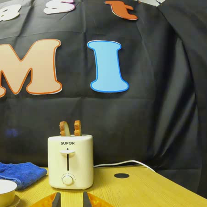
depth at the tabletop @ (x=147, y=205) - 0.241 m
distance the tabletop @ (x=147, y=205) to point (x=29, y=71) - 0.684 m
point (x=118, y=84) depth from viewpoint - 0.638 m
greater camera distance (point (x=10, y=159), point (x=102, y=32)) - Point (x=102, y=32)
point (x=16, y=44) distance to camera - 0.589 m
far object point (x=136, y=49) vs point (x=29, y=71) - Point (x=136, y=49)
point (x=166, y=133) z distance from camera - 0.616 m
